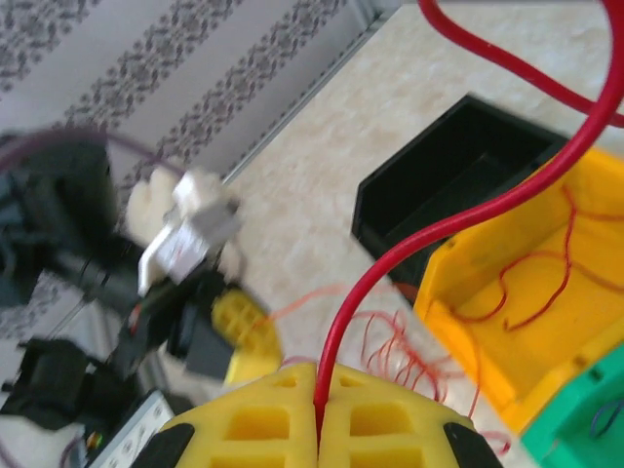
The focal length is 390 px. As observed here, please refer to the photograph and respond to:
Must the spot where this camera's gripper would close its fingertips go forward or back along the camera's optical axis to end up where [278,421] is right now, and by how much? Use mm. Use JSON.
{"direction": "back", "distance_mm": 23}

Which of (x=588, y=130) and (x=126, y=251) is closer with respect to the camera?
(x=588, y=130)

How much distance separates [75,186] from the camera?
233 mm

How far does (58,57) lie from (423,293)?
61.6cm

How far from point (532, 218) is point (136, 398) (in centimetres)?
50.5

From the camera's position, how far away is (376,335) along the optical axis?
0.376 meters

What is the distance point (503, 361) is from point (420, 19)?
57.8 cm

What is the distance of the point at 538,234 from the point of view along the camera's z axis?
12.75 inches

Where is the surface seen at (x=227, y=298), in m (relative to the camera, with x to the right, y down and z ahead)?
(-0.060, 0.043, 0.274)

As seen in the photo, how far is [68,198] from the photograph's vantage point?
0.235 metres

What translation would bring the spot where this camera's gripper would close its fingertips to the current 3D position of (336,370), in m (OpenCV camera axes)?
(0.005, -0.007, -0.010)

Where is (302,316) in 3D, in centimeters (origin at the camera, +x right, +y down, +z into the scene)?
(-1.1, 8.9, 43.7)

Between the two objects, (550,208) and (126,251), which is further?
(550,208)

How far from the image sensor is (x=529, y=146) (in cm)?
33.0

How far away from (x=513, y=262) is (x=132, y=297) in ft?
1.004

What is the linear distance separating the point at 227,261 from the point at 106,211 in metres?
0.258

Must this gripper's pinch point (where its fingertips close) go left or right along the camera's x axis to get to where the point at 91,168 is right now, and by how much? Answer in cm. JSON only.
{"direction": "left", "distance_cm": 14.0}

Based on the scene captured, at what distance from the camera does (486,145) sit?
0.402 metres

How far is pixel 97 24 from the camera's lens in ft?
1.871

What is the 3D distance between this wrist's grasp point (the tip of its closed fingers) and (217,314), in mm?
182

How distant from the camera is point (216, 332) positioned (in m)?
0.253

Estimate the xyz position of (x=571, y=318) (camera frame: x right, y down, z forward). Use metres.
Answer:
(0.200, 0.062, 0.293)

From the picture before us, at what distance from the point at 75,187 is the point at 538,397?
309 millimetres

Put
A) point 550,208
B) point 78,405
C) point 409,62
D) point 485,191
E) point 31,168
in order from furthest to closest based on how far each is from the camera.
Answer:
point 409,62 > point 78,405 > point 485,191 > point 550,208 > point 31,168

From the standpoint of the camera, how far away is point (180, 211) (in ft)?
0.772

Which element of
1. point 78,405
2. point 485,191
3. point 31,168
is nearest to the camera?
point 31,168

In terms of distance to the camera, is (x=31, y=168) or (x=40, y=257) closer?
(x=31, y=168)
